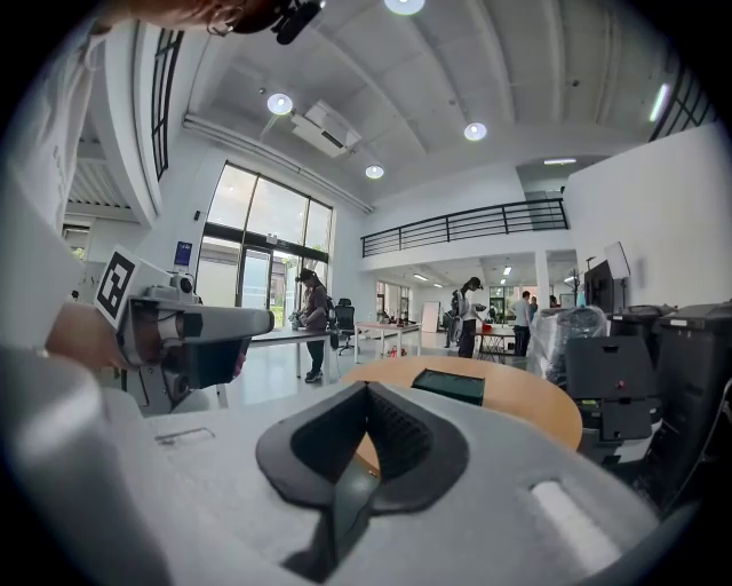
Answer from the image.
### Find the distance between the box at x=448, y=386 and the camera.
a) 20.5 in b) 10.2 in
a) 20.5 in

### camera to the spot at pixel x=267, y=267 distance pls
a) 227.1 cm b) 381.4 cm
b) 381.4 cm

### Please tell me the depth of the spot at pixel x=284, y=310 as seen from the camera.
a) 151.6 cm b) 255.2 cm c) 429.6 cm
c) 429.6 cm

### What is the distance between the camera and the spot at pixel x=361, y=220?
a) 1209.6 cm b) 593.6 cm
b) 593.6 cm

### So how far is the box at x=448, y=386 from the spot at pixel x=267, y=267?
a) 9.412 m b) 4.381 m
b) 4.381 m

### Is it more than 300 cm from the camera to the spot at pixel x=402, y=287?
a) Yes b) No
a) Yes

